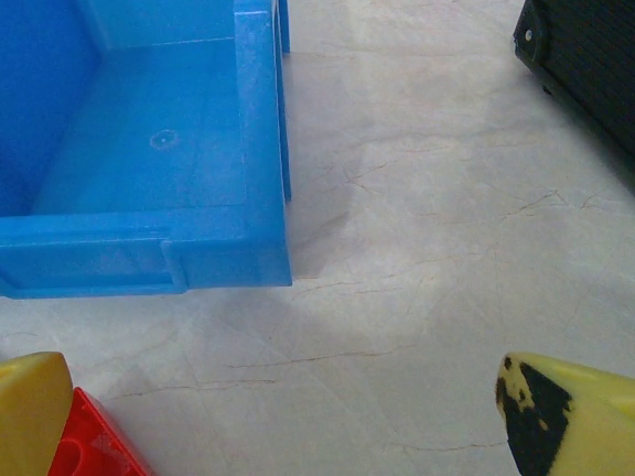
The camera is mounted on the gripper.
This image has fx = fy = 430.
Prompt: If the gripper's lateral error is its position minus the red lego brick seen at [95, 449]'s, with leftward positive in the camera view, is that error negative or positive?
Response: negative

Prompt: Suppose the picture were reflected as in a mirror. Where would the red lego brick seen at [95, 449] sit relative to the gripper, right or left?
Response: right

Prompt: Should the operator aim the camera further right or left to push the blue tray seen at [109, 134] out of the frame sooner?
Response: right

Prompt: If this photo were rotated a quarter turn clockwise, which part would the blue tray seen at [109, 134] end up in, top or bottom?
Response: top

